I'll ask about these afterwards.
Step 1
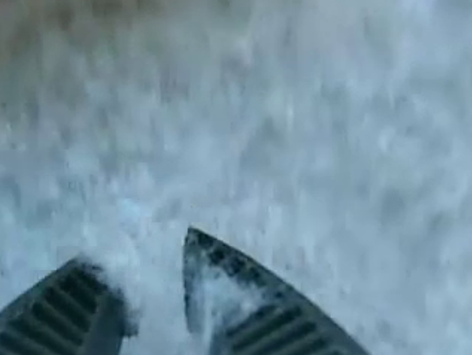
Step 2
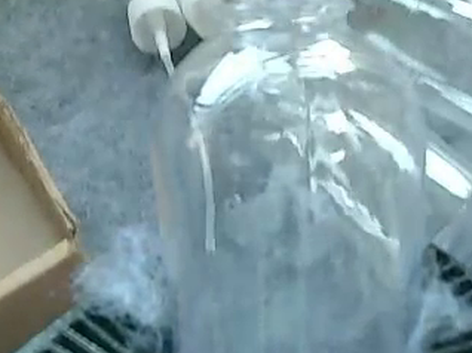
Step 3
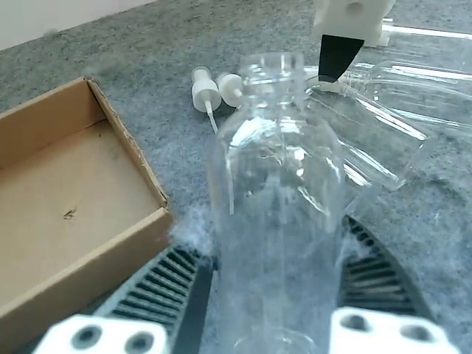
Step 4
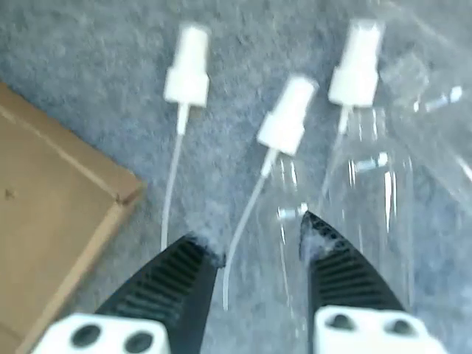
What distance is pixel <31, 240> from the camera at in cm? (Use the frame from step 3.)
Approximately 22.5 cm.
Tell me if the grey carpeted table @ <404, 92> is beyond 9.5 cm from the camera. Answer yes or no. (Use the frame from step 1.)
Yes
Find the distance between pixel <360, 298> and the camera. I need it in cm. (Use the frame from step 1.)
It's about 13.8 cm away.
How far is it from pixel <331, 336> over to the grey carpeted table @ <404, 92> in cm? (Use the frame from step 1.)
Roughly 6.0 cm in a straight line.
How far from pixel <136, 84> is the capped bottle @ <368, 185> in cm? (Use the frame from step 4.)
About 14.9 cm.
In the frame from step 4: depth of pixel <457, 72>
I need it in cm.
Depth: 18.3 cm.
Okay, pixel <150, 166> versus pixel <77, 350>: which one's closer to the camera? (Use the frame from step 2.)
Pixel <77, 350> is closest.
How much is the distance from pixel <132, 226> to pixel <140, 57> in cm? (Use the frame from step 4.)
The distance is about 10.2 cm.
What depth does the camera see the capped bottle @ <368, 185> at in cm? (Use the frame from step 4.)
That's 19.8 cm.
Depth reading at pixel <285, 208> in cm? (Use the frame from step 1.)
That's 14.0 cm.
